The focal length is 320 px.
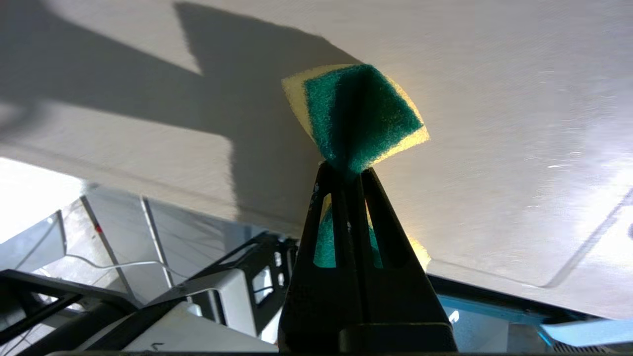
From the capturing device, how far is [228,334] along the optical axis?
0.356 m

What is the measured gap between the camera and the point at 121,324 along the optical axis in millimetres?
369

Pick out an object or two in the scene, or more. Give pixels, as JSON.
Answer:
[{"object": "sponge", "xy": [358, 116]}, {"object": "board", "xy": [494, 149]}]
